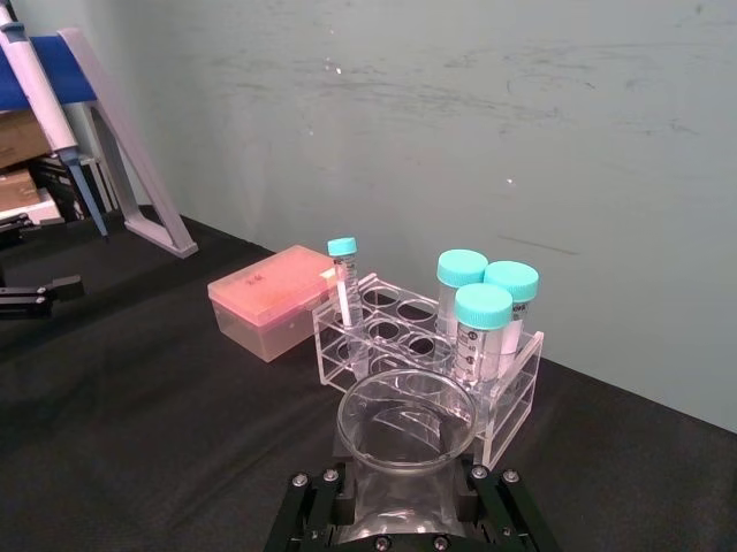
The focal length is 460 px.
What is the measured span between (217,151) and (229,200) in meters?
0.127

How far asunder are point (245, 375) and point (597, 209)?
18.95 inches

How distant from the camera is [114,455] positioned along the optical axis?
0.341m

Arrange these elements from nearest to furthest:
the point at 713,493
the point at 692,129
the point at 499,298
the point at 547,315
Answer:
1. the point at 499,298
2. the point at 713,493
3. the point at 692,129
4. the point at 547,315

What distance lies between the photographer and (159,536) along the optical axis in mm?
290

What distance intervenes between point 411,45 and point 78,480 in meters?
0.651

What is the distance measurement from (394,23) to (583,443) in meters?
0.608

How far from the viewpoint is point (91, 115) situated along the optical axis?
55.8 cm

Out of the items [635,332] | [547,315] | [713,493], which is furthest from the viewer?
[547,315]

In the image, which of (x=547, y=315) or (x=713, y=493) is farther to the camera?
(x=547, y=315)

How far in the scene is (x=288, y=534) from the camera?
0.112 m

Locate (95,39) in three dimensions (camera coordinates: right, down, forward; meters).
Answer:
(-0.763, -0.666, 1.258)

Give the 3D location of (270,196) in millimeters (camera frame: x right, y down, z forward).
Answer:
(-223, -185, 1039)

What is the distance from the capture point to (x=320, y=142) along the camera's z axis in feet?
2.823

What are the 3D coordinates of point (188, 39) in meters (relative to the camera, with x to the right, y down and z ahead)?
(-0.394, -0.523, 0.991)

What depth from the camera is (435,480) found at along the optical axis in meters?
0.131

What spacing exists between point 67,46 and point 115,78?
3.077 feet

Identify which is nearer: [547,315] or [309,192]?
[547,315]

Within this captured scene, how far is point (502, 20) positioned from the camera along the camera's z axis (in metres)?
0.565

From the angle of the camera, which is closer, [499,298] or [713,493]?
[499,298]

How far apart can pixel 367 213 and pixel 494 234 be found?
0.258m

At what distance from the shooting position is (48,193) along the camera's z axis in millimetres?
1689

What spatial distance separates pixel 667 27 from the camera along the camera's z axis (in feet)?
1.535
